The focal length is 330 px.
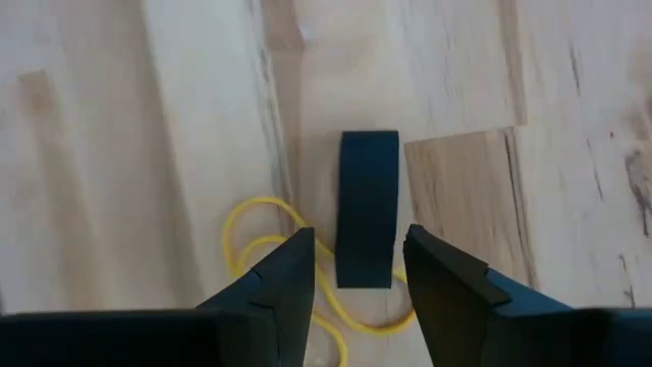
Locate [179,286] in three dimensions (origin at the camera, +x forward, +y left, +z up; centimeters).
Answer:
(13.7, 6.4, -4.2)

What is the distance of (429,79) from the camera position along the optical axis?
0.12 m

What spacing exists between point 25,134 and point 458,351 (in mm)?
174

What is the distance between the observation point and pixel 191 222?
0.436 ft

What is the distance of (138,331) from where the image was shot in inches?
1.34

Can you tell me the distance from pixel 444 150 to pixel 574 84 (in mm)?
49

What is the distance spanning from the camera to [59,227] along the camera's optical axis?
0.454 feet

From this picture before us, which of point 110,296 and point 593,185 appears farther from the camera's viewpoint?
point 110,296

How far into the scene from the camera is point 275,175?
0.417ft

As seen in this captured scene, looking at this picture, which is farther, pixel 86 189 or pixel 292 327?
pixel 86 189

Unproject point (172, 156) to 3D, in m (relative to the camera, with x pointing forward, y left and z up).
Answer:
(0.130, 0.063, 0.011)

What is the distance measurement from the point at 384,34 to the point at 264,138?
5.7cm

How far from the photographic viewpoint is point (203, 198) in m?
0.13

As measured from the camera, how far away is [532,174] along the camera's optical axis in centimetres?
11.8

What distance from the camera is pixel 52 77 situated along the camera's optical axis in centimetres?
13.0

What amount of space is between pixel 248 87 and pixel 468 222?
0.316ft

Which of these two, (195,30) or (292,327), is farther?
(195,30)
